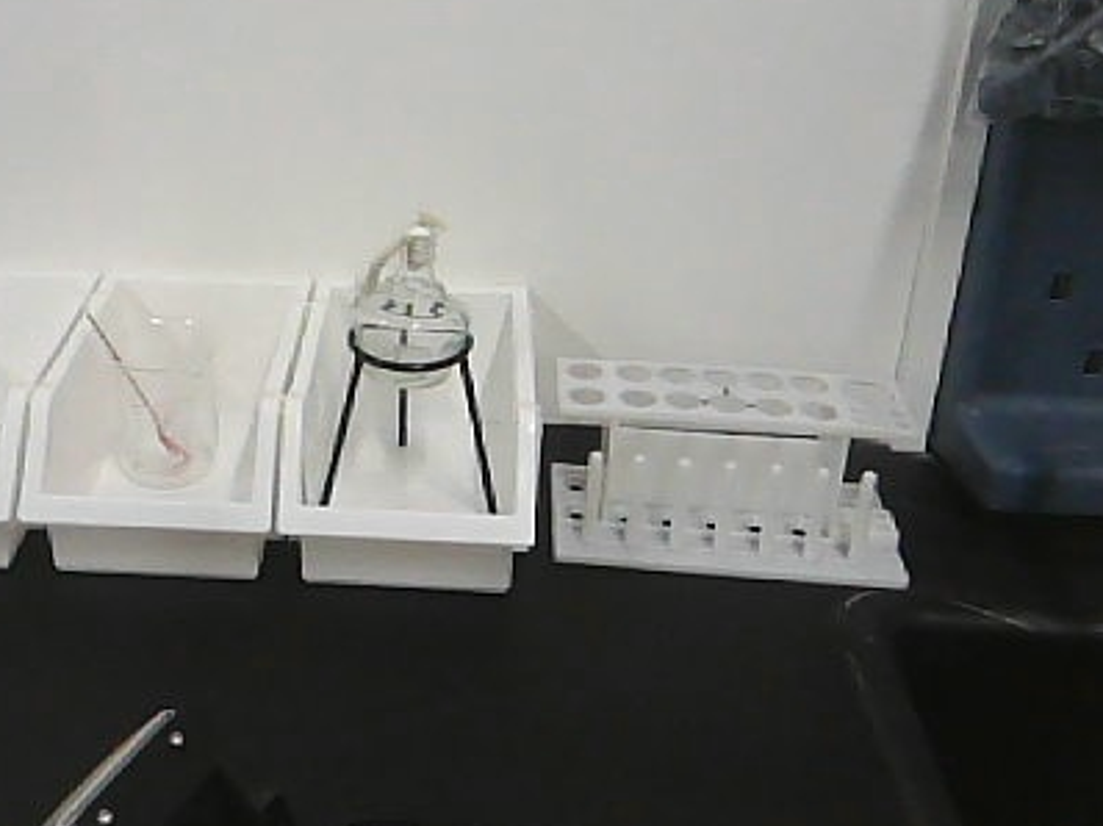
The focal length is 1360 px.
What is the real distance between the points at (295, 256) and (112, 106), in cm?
16.8
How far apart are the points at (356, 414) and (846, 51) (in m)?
0.42
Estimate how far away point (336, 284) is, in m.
0.99
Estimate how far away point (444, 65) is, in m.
0.93
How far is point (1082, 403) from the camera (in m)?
0.95
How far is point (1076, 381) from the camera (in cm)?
95.7
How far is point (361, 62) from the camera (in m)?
0.93
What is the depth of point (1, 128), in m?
0.97
